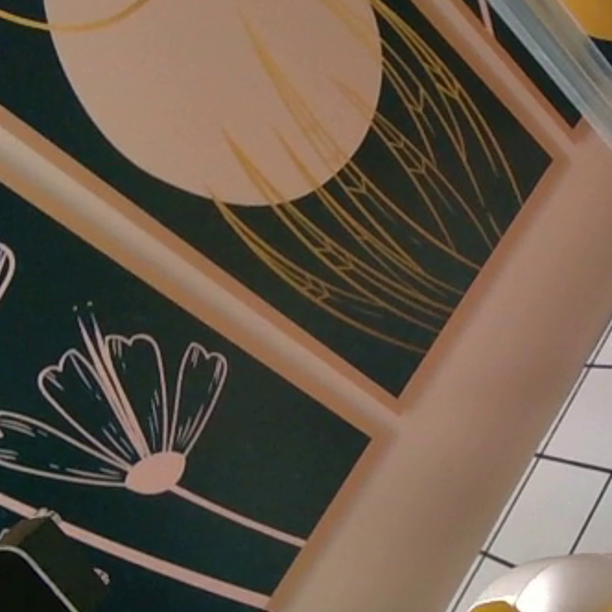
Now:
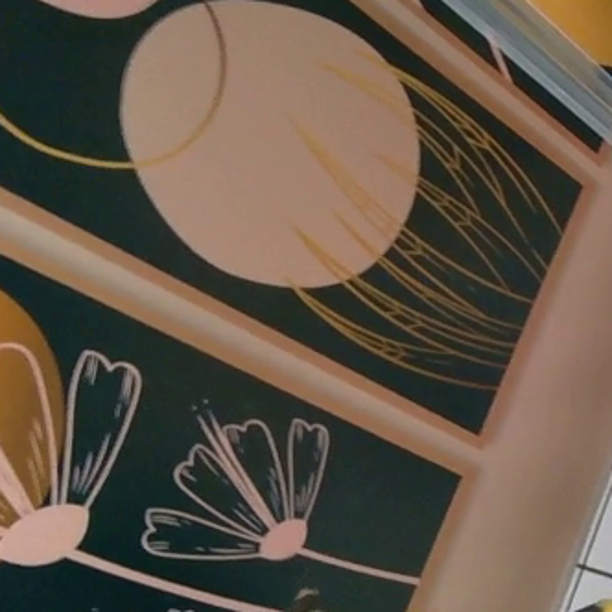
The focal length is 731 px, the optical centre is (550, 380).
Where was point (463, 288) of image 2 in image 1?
[405, 239]
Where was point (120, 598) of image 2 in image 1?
out of view
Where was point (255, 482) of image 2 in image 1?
[133, 403]
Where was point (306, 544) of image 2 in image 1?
[182, 482]
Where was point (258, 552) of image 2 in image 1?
[124, 481]
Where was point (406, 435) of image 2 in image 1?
[316, 383]
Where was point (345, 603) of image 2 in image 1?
[215, 554]
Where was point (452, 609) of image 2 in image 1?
[338, 577]
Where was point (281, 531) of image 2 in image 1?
[154, 463]
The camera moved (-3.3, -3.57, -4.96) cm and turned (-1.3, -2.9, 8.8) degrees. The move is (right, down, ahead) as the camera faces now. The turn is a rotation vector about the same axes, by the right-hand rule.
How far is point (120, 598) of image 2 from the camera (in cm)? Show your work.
In image 1: out of view, so can't triangulate
Estimated depth ≈ 55.2 cm
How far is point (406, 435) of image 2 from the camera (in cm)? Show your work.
In image 1: (316, 383)
Lens distortion: small
With the camera's turn undone = (316, 383) rotated by (1.3, 2.9, -8.8) degrees = (358, 399)
Parallax in x = 358 - 406 = -48 px
Pixels from centre = 358 - 550 = -192 px
Depth = (focal length * move right - pixels from centre * move ahead) / parallax = (731 * (-3.3) - (-192) * (-4.96)) / (-48) = (-2412.3 - 952.32) / (-48) = -3364.62 / (-48) = 70.1 cm
